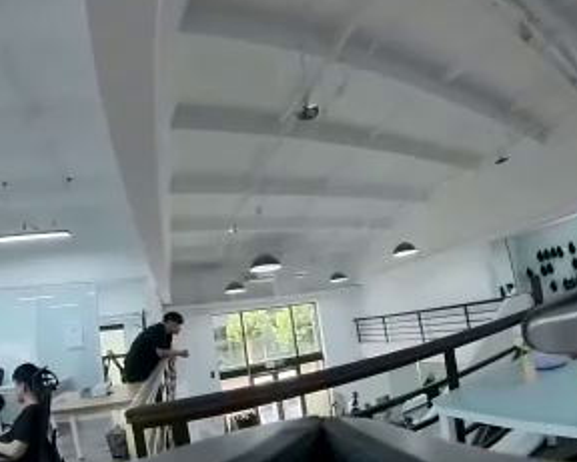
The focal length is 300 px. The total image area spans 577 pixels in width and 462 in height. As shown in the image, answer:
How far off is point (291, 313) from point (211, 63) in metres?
5.875

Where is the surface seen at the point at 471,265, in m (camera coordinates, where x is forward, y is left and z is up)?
(5.695, -3.879, -0.668)

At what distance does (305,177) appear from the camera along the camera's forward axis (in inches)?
212.91

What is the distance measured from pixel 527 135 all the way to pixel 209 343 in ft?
26.251

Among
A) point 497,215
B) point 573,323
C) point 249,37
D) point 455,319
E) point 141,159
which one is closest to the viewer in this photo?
point 573,323

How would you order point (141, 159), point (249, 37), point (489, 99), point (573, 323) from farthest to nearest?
1. point (489, 99)
2. point (249, 37)
3. point (141, 159)
4. point (573, 323)

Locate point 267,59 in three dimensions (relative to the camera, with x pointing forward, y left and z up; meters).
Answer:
(2.864, 0.230, 1.726)

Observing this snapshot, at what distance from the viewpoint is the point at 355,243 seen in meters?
7.574

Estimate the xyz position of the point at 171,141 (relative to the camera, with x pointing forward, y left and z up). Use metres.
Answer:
(3.856, 1.539, 1.195)

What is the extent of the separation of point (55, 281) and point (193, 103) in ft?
13.294

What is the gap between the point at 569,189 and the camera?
3998 millimetres

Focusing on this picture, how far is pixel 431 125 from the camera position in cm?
418.4

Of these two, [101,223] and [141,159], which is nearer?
[141,159]

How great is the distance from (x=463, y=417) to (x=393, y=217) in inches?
260.93

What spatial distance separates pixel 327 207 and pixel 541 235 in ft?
16.366

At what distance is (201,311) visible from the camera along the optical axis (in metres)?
7.378

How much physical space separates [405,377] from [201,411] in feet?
28.606

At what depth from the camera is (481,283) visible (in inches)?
215.43

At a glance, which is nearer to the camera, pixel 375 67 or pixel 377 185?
pixel 375 67

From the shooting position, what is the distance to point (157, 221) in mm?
2318

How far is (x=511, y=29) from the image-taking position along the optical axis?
2.073 m

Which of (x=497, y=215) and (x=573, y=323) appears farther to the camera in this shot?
(x=497, y=215)

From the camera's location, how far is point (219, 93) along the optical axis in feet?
10.689
